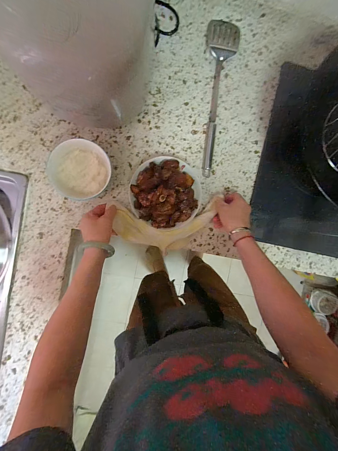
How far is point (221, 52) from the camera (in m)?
0.495
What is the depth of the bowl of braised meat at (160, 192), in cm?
48.2
